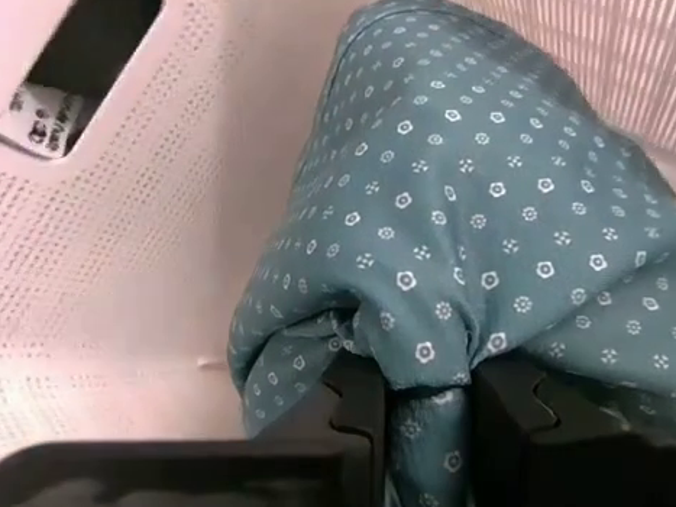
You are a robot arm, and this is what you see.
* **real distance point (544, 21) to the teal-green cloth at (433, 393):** 199 millimetres
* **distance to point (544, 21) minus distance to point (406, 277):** 125 millimetres
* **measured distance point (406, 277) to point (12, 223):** 183 millimetres
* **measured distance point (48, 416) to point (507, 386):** 221 millimetres
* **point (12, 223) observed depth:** 197 millimetres
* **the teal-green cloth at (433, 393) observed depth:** 77 millimetres
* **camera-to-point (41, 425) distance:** 213 millimetres
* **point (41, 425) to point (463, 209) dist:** 213 millimetres
